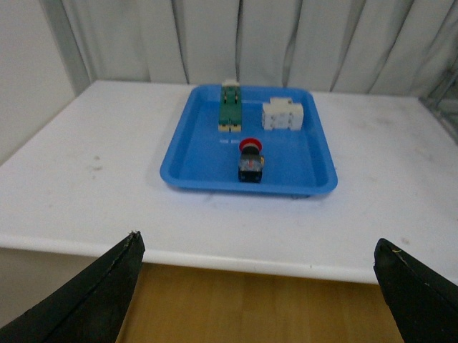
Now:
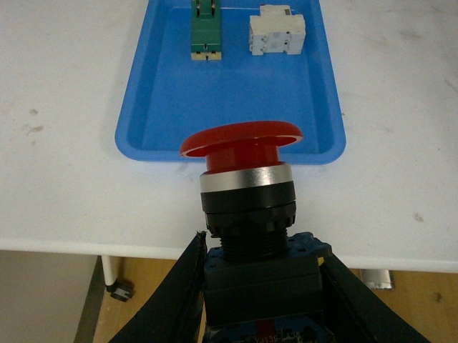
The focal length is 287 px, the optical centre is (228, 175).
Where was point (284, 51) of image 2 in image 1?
[288, 128]
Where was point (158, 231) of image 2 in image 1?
[186, 241]
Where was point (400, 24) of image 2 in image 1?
[376, 115]
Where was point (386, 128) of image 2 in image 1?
[371, 179]
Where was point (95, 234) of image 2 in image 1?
hidden
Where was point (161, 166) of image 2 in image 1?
[191, 196]
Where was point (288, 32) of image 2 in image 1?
[290, 113]
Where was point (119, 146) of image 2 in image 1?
[162, 176]
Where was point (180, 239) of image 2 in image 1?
[204, 248]
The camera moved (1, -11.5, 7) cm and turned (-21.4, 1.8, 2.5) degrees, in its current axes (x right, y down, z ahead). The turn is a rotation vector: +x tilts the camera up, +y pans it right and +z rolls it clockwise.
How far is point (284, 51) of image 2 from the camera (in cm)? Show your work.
Same point in image 1: (288, 128)
Lens distortion: small
Corrected for the turn = (288, 128) rotated by (21.4, -1.8, -2.5) degrees = (282, 2)
Shift in y = 2 - 51 = -49 px
Pixels from centre = 2 - 175 = -173 px
Depth = (focal length * move down - pixels from centre * move ahead) / shift = (287 * (-11.5) - (-173) * 7) / (-49) = (-3300.5 - (-1211)) / (-49) = -2089.5 / (-49) = 42.6 cm
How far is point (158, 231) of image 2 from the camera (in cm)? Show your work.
Same point in image 1: (186, 241)
Lens distortion: small
Corrected for the turn = (186, 241) rotated by (21.4, -1.8, -2.5) degrees = (178, 134)
Shift in y = 134 - 231 = -97 px
Pixels from centre = 134 - 175 = -41 px
Depth = (focal length * move down - pixels from centre * move ahead) / shift = (287 * (-11.5) - (-41) * 7) / (-97) = (-3300.5 - (-287)) / (-97) = -3013.5 / (-97) = 31.1 cm
